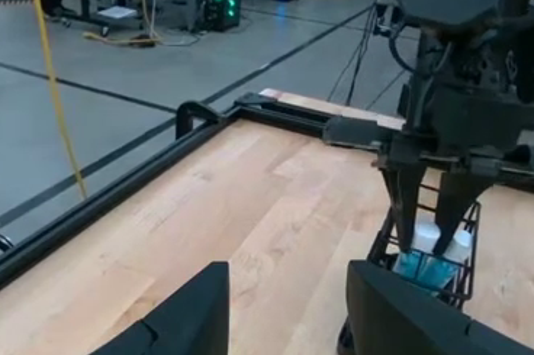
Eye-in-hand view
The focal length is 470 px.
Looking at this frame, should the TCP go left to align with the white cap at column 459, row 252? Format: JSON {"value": false}
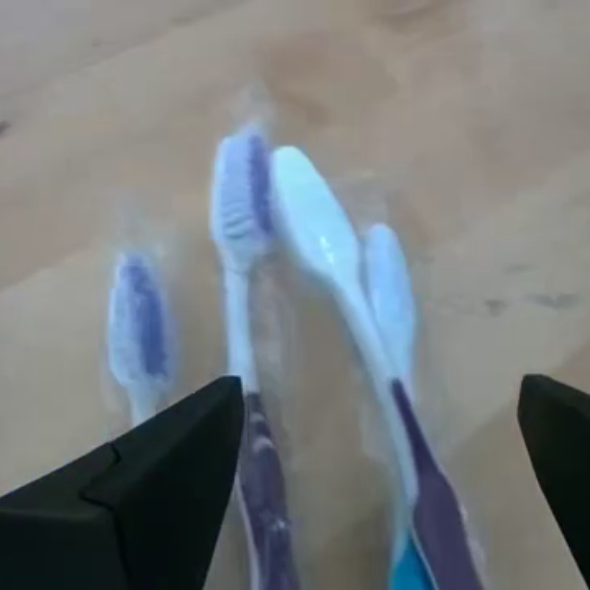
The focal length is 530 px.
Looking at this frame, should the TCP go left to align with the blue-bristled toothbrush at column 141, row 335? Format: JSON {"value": true}
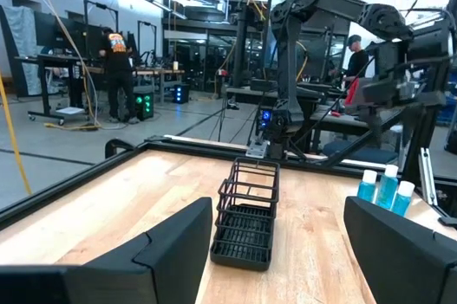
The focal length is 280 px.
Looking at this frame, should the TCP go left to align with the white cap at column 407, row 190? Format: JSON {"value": false}
